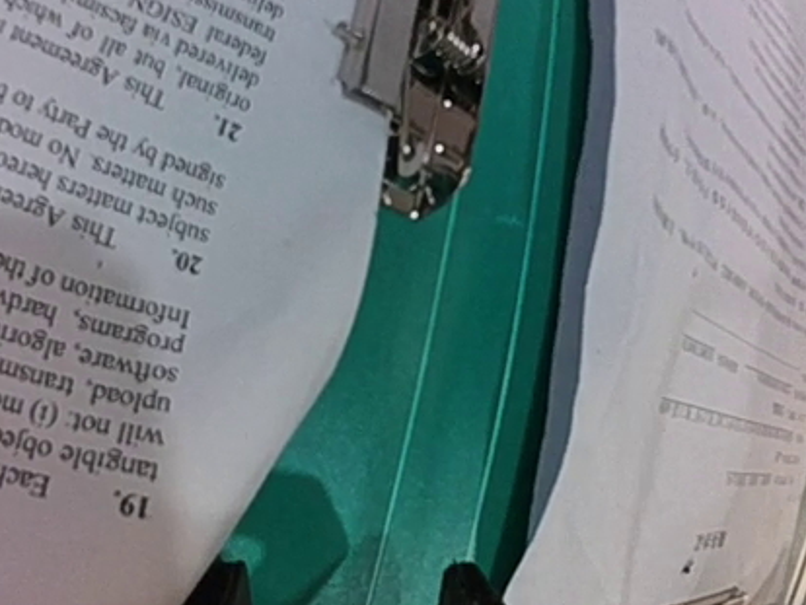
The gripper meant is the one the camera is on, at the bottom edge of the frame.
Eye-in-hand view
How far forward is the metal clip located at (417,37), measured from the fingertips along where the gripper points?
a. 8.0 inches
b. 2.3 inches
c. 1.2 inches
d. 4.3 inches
b. 2.3 inches
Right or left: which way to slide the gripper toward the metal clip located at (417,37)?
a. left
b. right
b. right
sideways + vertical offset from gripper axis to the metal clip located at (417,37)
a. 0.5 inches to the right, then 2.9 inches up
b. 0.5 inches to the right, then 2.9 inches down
a. 0.5 inches to the right, then 2.9 inches up
